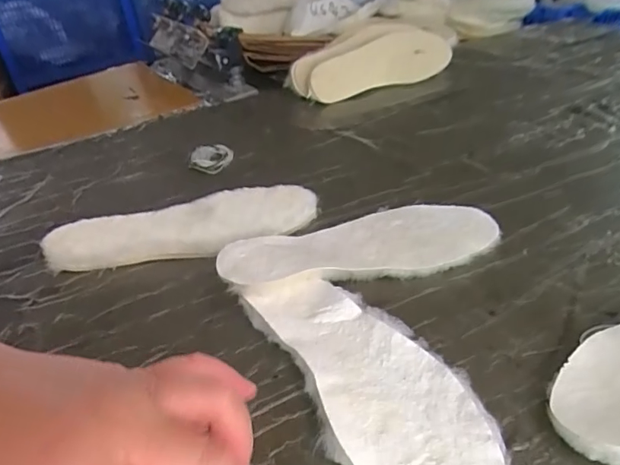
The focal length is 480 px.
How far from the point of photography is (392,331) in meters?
0.37

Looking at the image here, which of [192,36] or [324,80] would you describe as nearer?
[324,80]

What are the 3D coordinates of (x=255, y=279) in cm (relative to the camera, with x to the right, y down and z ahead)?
(-4.6, 4.0, 40.6)

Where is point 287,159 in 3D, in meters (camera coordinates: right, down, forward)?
(-0.031, -0.098, 0.643)

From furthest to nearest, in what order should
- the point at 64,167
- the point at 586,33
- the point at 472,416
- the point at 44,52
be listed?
the point at 44,52 > the point at 586,33 > the point at 64,167 > the point at 472,416

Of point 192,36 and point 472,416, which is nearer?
point 472,416

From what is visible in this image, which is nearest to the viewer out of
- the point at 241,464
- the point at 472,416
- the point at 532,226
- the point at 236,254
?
the point at 241,464

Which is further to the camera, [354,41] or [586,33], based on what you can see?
[586,33]

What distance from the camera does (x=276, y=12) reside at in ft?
3.40

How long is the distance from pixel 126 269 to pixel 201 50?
0.53 m

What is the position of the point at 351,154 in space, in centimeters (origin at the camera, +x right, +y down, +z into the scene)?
(5.5, -10.4, 64.1)

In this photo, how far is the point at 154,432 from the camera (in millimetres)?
186

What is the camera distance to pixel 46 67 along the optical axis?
227.9 cm

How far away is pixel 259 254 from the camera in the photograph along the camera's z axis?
44.2 cm

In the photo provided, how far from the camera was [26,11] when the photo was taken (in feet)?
7.07

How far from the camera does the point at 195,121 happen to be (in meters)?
0.74

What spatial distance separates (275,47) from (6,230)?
1.845 ft

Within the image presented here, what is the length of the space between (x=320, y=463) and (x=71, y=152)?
575 millimetres

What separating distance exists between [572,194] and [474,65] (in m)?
0.44

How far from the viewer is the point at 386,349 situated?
1.198ft

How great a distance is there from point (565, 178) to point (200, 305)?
1.445 ft

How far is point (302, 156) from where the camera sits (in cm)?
64.5

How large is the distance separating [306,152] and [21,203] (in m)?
0.36
